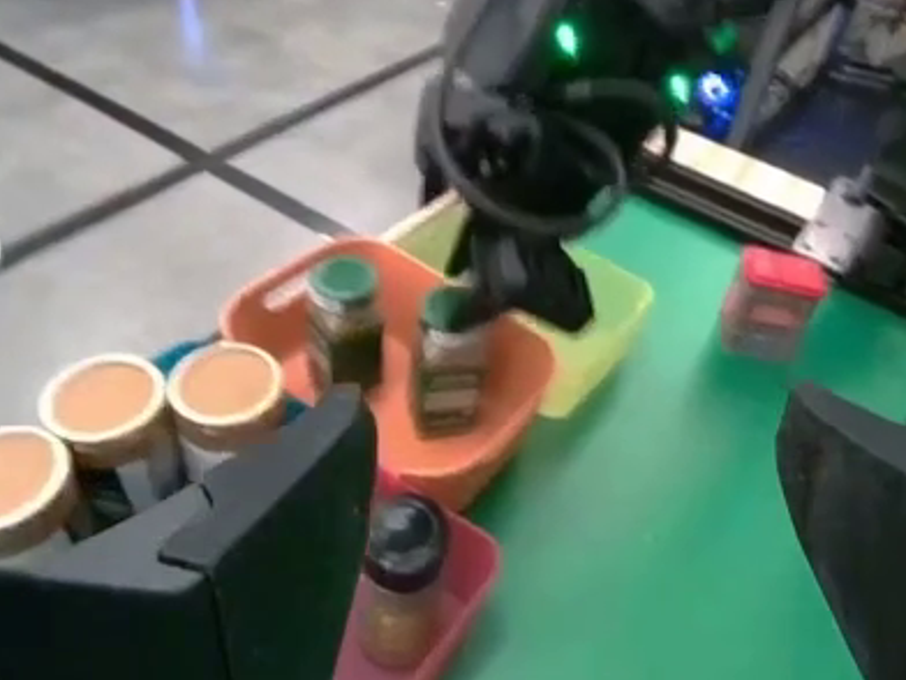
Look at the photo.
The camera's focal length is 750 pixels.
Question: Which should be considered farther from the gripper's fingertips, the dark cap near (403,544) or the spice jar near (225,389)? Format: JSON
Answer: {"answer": "spice jar"}

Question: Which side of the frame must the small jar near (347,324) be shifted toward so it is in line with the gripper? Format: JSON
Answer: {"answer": "right"}

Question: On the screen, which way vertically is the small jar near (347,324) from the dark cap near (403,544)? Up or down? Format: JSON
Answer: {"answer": "up"}

